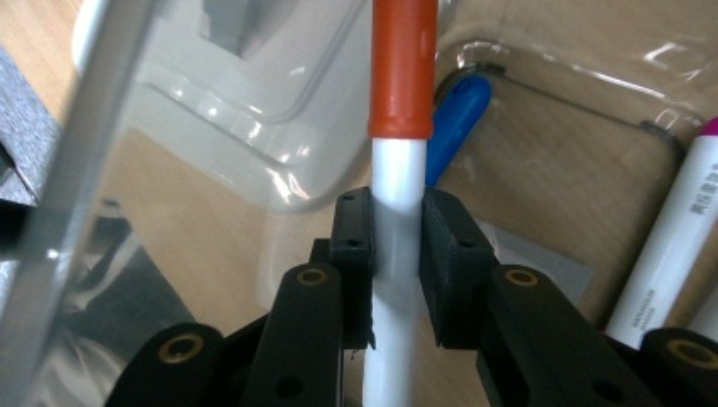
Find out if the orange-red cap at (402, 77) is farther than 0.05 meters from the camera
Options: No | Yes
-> Yes
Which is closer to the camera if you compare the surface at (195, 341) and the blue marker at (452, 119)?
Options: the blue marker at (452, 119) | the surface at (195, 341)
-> the surface at (195, 341)
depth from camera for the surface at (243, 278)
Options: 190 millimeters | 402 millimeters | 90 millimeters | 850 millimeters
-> 190 millimeters
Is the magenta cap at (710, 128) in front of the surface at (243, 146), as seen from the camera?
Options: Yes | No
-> Yes
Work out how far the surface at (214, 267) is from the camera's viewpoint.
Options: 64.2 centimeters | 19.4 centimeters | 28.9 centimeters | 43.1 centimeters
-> 19.4 centimeters
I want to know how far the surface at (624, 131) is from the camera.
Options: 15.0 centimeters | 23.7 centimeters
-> 15.0 centimeters
